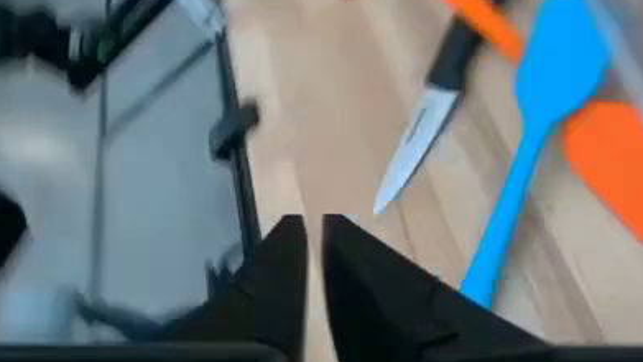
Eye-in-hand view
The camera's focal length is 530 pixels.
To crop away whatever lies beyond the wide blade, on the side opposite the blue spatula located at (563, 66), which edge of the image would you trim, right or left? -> left
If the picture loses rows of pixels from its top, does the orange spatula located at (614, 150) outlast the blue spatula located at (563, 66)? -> yes
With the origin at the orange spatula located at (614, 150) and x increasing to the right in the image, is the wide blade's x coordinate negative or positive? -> negative
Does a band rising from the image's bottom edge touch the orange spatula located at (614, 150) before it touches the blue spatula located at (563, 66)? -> yes
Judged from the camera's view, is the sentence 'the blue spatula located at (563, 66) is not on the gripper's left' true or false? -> true
